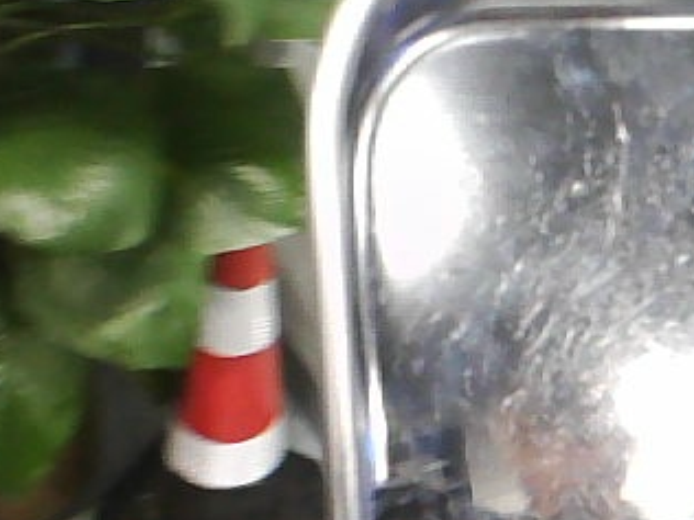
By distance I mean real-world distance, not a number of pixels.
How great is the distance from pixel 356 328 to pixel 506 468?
3.9cm

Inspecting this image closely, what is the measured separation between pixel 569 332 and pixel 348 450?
5.7 cm

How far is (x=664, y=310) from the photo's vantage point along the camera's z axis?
165mm

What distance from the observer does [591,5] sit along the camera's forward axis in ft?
0.531

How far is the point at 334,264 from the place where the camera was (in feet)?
0.389

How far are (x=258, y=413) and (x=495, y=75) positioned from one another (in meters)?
0.880

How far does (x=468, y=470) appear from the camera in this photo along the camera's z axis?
0.159 metres

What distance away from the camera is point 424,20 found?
157 mm

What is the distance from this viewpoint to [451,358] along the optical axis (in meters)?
0.156

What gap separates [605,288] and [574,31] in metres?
0.038

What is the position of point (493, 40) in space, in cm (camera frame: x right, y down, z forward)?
(2.1, -3.2, 15.9)

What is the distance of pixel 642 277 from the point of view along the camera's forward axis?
6.42 inches

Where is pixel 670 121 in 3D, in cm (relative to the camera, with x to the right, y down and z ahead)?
(4.8, -2.1, 16.4)

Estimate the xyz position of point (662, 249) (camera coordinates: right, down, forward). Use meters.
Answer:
(0.047, -0.002, 0.164)

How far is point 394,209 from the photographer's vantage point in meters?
0.157

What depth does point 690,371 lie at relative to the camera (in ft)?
0.549

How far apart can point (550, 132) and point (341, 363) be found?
2.25 inches
